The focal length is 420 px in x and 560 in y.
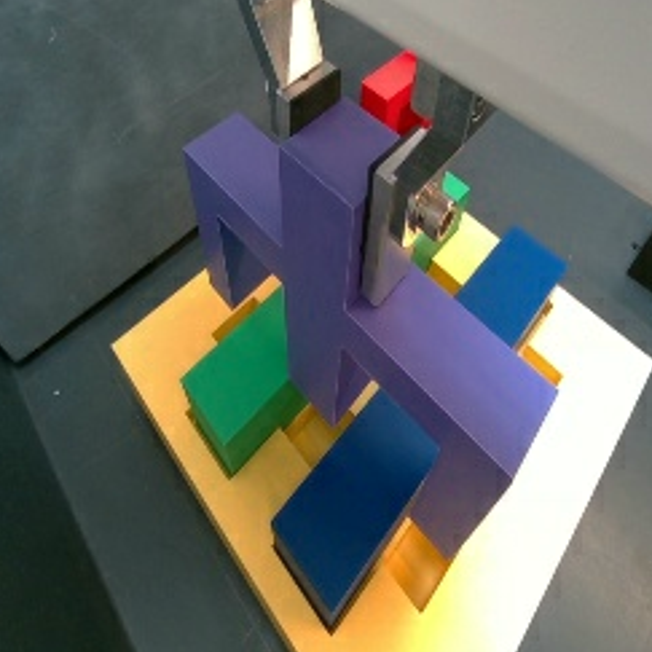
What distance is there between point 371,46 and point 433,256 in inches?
10.18

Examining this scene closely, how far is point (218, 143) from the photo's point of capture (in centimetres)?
18.0

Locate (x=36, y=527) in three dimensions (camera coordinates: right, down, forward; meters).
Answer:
(-0.151, 0.079, 0.214)

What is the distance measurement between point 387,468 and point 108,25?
31.7cm

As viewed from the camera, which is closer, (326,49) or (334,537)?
(334,537)

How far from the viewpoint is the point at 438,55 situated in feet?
0.229

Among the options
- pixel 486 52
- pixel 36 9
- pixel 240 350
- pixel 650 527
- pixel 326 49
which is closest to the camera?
pixel 486 52

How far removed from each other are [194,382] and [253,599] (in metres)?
0.102

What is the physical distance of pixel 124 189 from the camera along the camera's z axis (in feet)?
1.062

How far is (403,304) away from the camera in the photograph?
0.144 metres

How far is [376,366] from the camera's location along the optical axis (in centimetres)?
14.3

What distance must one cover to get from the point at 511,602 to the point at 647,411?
0.610ft

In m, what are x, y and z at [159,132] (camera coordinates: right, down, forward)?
(-0.135, -0.118, 0.336)

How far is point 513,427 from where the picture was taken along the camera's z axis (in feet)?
0.411

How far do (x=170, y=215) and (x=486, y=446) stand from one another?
0.979ft

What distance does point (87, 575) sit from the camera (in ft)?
0.743

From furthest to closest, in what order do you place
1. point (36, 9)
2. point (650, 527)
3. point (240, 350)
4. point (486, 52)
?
point (36, 9)
point (650, 527)
point (240, 350)
point (486, 52)

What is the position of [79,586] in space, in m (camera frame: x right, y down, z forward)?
(-0.130, 0.103, 0.216)

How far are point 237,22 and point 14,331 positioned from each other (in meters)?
0.261

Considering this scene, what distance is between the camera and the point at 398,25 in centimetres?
7.3

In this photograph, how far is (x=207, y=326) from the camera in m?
0.254

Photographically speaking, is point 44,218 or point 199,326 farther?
point 44,218

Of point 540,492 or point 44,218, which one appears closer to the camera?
point 540,492
